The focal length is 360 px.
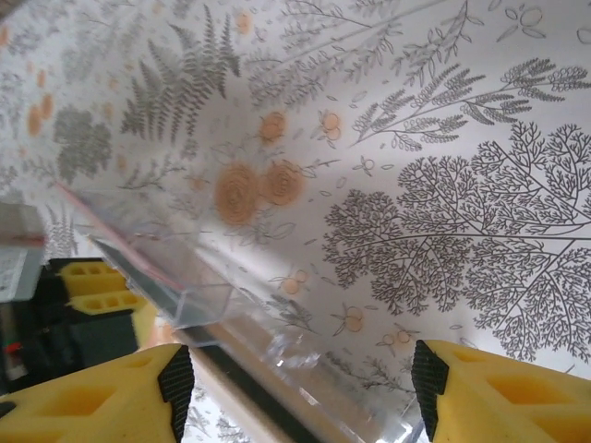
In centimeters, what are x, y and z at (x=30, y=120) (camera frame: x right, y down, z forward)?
(-34.6, -13.1, 46.2)

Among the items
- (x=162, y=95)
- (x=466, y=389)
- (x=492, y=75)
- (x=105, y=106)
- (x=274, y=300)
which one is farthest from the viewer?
(x=105, y=106)

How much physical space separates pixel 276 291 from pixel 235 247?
0.151ft

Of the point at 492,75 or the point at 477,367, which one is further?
the point at 492,75

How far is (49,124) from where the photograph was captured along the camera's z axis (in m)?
0.431

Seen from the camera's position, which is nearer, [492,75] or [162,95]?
[492,75]

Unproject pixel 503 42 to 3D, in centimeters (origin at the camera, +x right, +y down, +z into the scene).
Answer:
(9.6, -8.3, 16.6)

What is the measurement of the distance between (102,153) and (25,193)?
20.5 cm

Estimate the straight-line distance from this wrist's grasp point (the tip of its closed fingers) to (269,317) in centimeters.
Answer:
16.0

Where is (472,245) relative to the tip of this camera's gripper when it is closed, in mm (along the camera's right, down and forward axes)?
(84, -24, 83)

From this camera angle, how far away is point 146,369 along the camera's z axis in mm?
75

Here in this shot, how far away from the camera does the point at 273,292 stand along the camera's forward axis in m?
0.246

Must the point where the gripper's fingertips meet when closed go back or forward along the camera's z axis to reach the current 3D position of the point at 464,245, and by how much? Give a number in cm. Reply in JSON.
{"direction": "forward", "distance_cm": 8.5}

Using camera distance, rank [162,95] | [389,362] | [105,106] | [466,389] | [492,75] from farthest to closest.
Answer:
[105,106] → [162,95] → [389,362] → [492,75] → [466,389]

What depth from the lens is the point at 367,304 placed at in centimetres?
20.8

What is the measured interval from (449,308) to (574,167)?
0.279ft

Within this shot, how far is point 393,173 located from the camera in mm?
197

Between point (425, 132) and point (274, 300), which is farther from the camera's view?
point (274, 300)

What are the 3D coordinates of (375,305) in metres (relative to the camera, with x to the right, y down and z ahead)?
(0.044, 0.048, 0.206)

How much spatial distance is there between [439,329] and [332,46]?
0.563 ft

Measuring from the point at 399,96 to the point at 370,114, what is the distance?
0.060 ft

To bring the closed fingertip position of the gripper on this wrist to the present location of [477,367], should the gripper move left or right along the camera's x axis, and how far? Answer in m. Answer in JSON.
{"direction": "right", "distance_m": 0.035}

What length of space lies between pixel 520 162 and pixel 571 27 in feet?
0.193

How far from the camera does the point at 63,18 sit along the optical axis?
15.86 inches

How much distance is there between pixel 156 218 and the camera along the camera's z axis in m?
0.317

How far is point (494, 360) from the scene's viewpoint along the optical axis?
0.076 m

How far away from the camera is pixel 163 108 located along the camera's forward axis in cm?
30.7
